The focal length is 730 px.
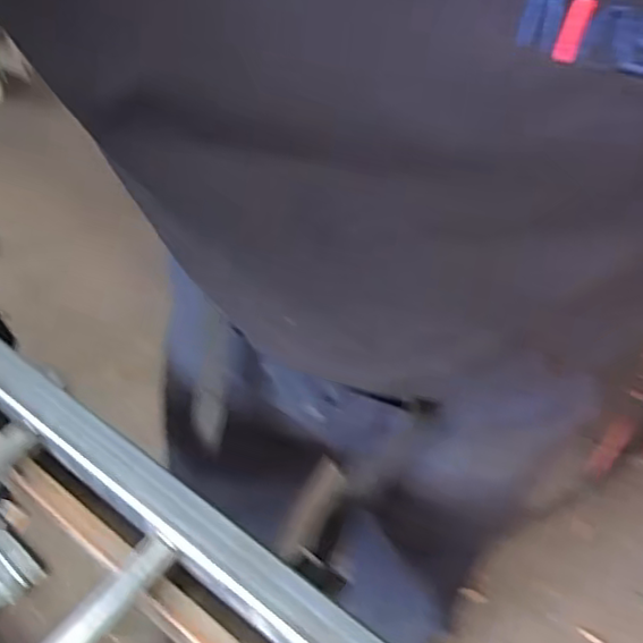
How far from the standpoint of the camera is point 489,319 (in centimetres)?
35.6

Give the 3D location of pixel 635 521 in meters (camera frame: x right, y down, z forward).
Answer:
(0.621, 0.406, 1.566)

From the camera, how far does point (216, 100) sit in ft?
0.886

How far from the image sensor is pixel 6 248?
6.439 ft

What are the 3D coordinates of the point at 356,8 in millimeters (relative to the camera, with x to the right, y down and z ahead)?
(10, -106, 257)

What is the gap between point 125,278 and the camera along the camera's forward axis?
1868 mm

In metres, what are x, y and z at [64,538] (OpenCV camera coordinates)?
(-0.516, 0.433, 1.380)

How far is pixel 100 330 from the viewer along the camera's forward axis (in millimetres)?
1741

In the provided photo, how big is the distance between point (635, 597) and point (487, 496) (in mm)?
1012

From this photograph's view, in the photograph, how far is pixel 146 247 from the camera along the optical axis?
1.955 meters

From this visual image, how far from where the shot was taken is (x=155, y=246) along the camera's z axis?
77.71 inches

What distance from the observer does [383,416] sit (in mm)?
553

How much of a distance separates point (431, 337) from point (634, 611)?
4.388ft

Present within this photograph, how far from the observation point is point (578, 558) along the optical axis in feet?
4.964

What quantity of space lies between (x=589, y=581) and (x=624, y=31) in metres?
1.478

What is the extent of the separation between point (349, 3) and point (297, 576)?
1.313ft
